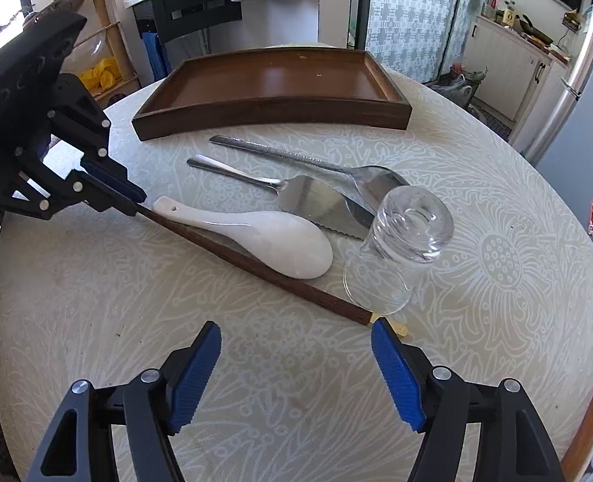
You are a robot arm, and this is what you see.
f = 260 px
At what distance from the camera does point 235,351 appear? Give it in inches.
5.0 in
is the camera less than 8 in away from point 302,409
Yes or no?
yes
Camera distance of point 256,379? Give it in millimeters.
120 mm
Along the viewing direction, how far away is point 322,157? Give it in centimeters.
20.5 cm
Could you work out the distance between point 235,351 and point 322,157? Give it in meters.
0.157 m
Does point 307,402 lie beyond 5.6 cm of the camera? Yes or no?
yes
